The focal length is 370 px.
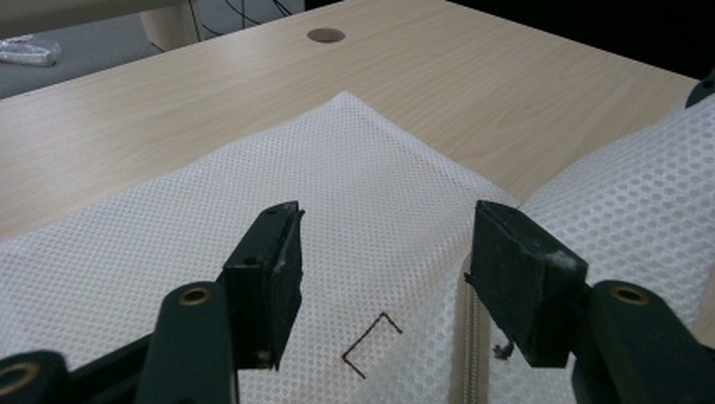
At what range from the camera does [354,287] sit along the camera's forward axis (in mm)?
216

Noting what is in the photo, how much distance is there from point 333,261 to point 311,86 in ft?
0.720

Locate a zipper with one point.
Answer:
(476, 335)

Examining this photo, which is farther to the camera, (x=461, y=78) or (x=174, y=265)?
(x=461, y=78)

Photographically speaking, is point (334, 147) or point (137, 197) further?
point (334, 147)

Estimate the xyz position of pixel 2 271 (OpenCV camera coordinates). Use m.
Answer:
(-0.204, 0.040, 0.209)

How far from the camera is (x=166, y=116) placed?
32.4cm

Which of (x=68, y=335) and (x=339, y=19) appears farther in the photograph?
(x=339, y=19)

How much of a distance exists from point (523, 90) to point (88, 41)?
6.222 ft

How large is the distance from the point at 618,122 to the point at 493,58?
166mm

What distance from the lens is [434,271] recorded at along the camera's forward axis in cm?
22.7

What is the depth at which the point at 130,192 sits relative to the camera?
0.846 feet

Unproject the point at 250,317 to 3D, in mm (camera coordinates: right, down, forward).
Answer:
(-21, 23, 72)

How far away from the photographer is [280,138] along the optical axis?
1.022 feet

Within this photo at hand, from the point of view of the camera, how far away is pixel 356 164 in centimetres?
29.5

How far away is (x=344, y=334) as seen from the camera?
195 mm

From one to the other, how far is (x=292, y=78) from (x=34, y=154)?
0.756 feet

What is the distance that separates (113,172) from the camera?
271 millimetres
